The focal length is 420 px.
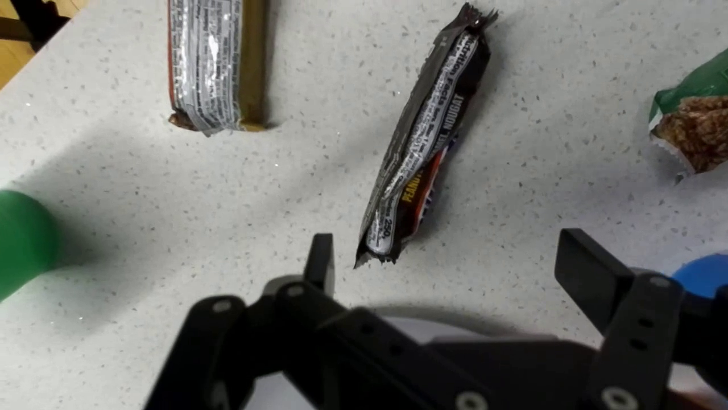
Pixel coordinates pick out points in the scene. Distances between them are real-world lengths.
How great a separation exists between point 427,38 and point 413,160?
63 mm

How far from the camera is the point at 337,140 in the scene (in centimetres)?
22.9

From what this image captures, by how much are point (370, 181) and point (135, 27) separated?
0.150m

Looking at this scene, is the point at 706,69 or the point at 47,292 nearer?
the point at 706,69

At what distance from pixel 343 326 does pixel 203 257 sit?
0.189 meters

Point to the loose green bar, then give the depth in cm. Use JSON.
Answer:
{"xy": [703, 113], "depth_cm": 18.8}

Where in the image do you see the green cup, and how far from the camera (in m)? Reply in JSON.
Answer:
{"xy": [25, 245], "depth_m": 0.243}

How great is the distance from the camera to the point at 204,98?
0.668 ft

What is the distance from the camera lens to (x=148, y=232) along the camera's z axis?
25.6cm

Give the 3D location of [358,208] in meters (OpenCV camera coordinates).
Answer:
(-0.005, 0.002, 0.239)

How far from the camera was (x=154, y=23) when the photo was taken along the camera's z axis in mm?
220

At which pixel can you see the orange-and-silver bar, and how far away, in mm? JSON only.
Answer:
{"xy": [210, 62], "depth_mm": 198}

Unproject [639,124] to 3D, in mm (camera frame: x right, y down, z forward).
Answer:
(138, -41, 212)

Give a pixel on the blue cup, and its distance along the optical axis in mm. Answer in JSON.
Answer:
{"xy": [705, 274], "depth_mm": 218}

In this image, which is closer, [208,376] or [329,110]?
[208,376]

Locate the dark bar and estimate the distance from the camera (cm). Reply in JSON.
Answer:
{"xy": [421, 143], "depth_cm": 19.8}

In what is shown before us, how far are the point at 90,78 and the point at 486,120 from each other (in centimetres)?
21.9

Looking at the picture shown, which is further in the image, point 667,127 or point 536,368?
point 667,127

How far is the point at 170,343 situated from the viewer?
27.8cm

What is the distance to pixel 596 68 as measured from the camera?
20.6cm

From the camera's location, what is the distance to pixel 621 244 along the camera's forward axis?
23.1cm

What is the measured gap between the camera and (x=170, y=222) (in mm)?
252
